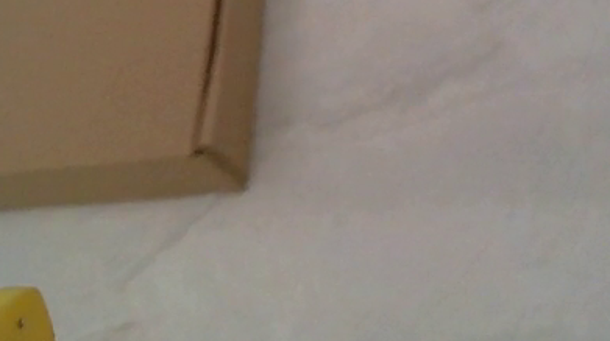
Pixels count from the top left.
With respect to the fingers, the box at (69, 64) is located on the left.
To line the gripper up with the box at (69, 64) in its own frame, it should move 128 mm to the left and 41 mm down.
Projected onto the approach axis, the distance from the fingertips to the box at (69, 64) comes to 185 mm.
